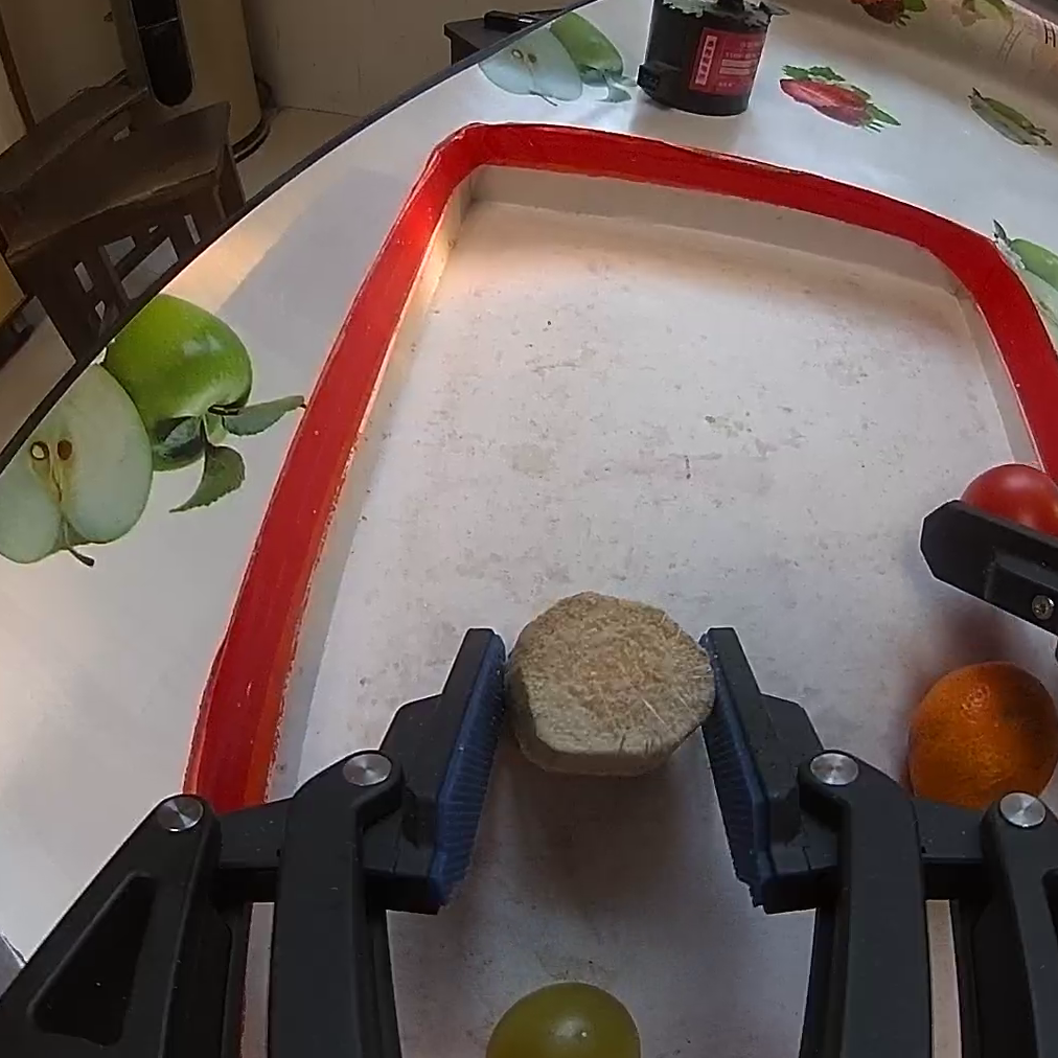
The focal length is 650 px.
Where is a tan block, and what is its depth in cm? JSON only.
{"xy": [605, 682], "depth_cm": 10.2}
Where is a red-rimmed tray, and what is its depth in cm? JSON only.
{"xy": [339, 444], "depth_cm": 13.2}
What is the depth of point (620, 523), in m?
0.15
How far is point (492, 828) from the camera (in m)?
0.11
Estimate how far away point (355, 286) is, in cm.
18.2
